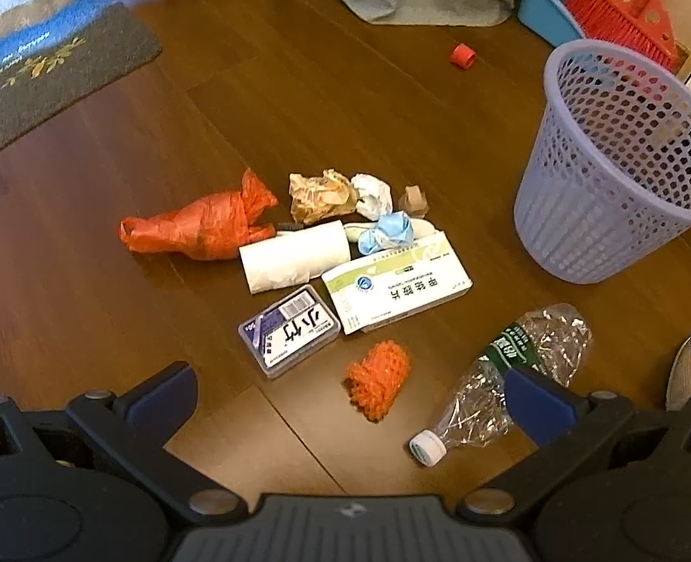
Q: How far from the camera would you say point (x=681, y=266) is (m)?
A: 0.558
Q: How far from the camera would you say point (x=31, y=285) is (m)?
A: 0.490
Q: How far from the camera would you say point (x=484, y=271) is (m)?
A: 0.529
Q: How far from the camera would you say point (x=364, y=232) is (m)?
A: 0.501
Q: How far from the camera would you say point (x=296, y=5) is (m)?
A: 0.741
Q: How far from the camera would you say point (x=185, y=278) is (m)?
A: 0.500
